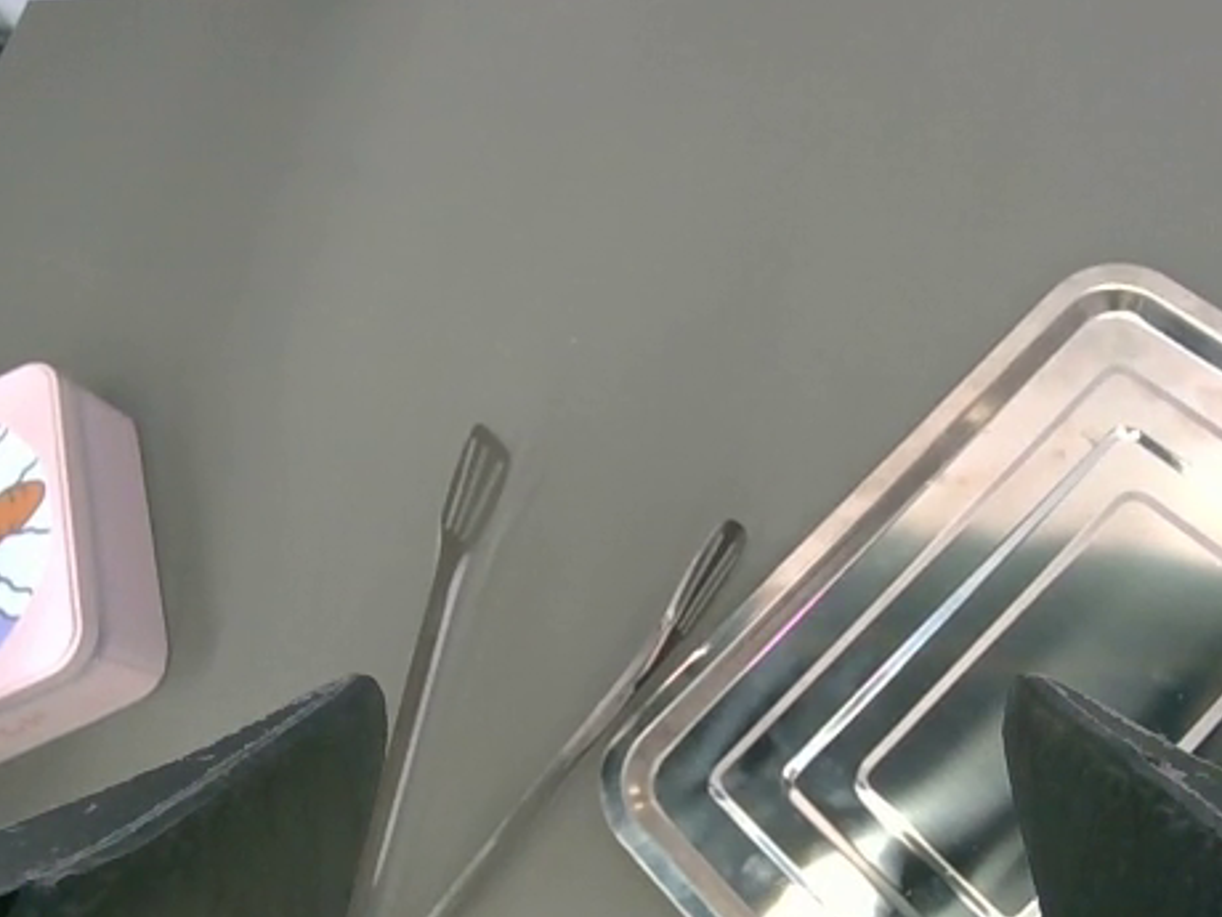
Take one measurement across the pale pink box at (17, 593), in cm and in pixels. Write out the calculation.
Real size ≈ 19.9 cm
Edge pixels: (17, 370), (17, 753)
Size in the image = 753 − 370 = 383 px
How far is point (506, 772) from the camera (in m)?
0.469
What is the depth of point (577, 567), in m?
0.496
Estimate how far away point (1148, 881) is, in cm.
10.2
